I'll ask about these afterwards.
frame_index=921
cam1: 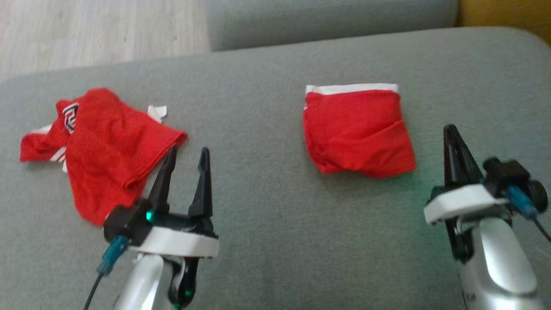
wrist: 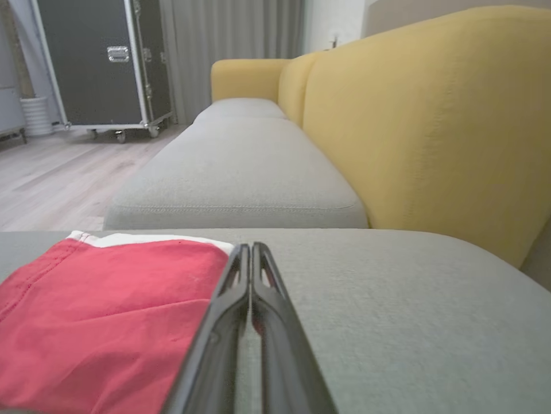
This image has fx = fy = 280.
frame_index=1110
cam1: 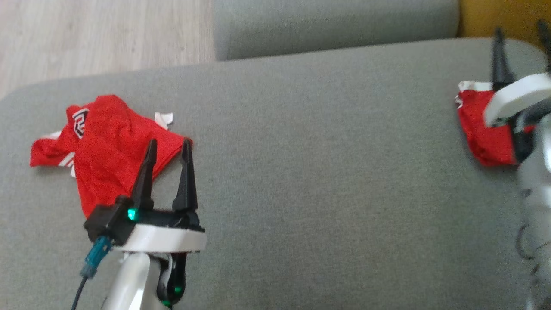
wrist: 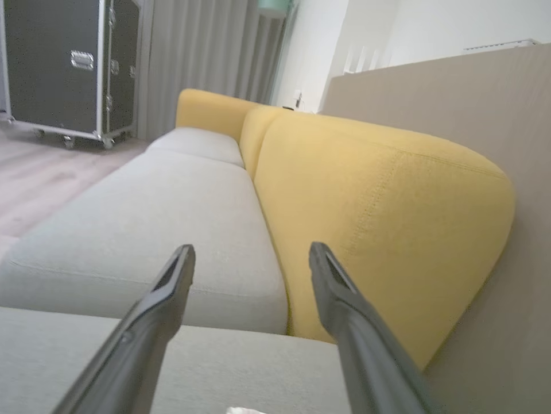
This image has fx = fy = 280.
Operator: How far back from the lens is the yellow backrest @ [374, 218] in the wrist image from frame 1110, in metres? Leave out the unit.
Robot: 0.464
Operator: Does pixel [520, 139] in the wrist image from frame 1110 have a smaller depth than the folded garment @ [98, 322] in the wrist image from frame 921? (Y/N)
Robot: N.
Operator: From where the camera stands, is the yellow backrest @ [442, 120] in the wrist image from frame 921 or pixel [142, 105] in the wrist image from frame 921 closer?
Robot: yellow backrest @ [442, 120] in the wrist image from frame 921
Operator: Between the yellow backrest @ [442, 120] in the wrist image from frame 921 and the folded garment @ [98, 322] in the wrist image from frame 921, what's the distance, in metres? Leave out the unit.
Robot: 0.533
